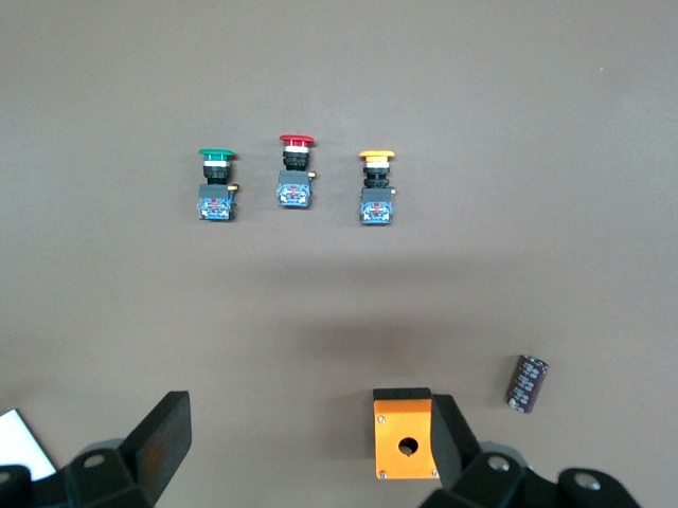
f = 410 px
teleop check: sideways distance from claw to the orange box at (404,434)?
81 millimetres right.

Looking through the gripper camera, what's the vertical distance between the gripper's aim line and the orange box at (404,434)?
167 millimetres down.

if the hand moves 540 millimetres straight ahead, does it still fall short of the orange box at (404,434)
No.

